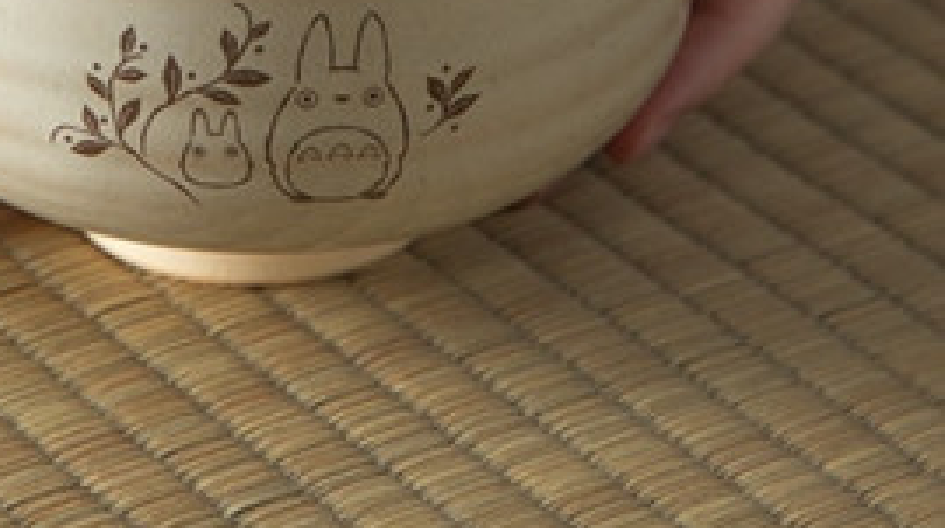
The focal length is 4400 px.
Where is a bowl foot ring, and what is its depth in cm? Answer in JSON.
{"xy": [246, 260], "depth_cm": 63.6}
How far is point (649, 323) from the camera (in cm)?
63.3
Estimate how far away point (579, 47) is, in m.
0.60
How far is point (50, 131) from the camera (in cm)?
59.8
